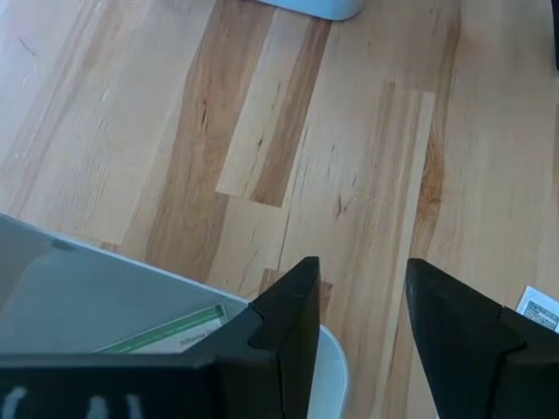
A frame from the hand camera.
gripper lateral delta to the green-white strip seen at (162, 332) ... 0.109 m to the left
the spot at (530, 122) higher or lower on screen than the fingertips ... higher
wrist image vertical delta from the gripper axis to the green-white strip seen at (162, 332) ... 0.083 m down
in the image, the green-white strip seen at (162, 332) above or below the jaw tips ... below
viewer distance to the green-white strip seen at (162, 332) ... 0.215 m
